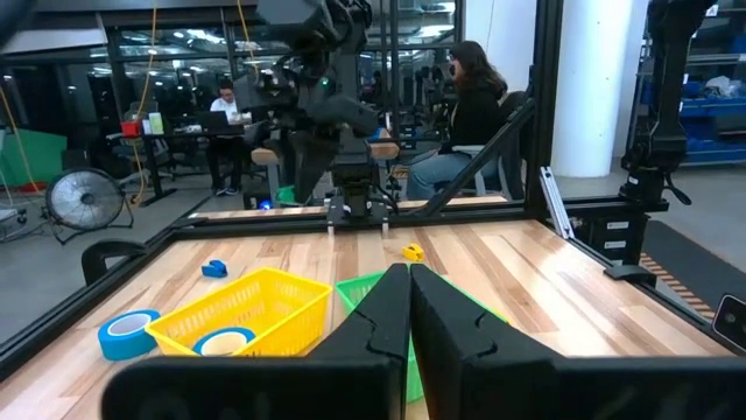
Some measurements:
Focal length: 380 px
Input: For alignment with the blue tape roll near 125,342, how should the TCP move across and up or down in its own frame? Answer in a sentence.
Output: Adjust 10.8 in left and 8.1 in down.
Input: Advance the TCP 4 in along its approach direction: would it remain short of the blue tape roll near 125,342? Return a boolean.
Output: True
